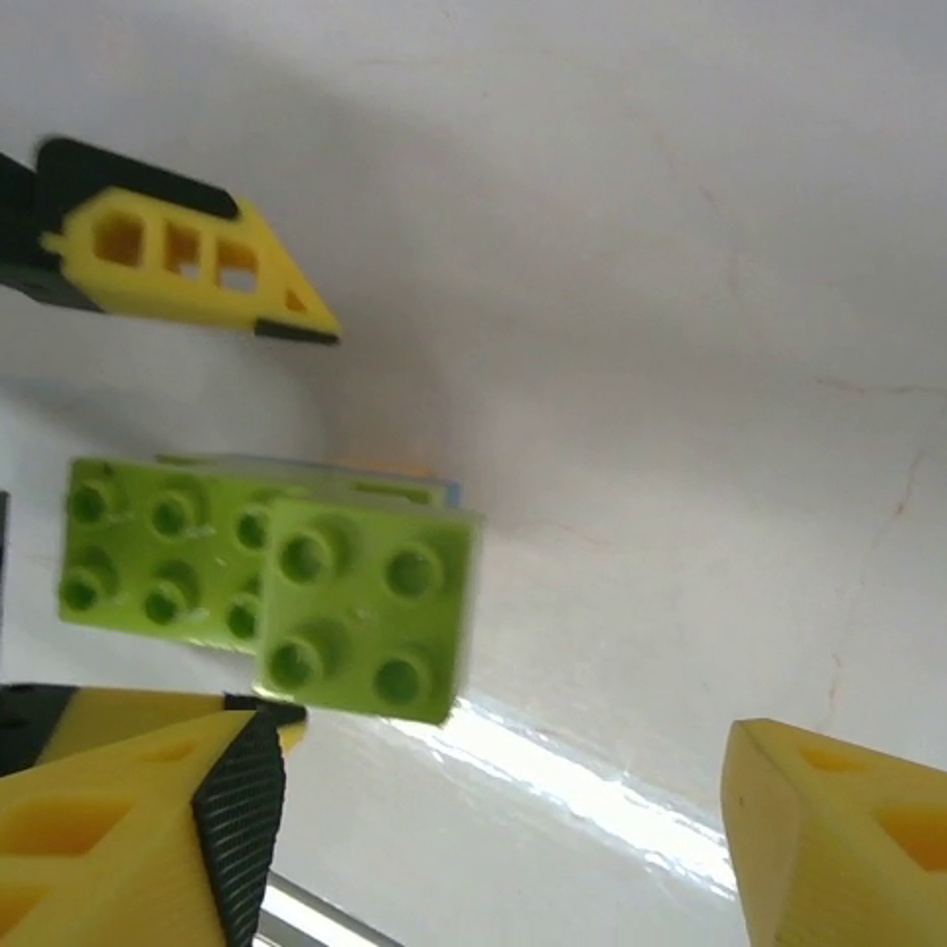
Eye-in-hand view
Prompt: Say whether the arm needs to shift left or right to align with the small green lego brick at (367,582). Tell me briefly.
Response: The small green lego brick at (367,582)? left.

Prompt: How far in front of the end effector tip, along its axis, is the small green lego brick at (367,582)? Answer in a sentence.
Response: I'd say 1.8 inches.

